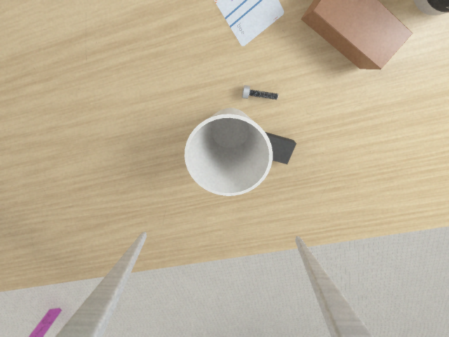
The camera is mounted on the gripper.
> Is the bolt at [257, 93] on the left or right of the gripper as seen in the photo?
Right
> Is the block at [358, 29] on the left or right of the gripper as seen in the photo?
Right
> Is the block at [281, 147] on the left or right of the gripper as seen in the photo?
Right
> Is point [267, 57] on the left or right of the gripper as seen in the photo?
Right
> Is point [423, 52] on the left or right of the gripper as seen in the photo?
Right
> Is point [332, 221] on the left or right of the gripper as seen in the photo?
Right
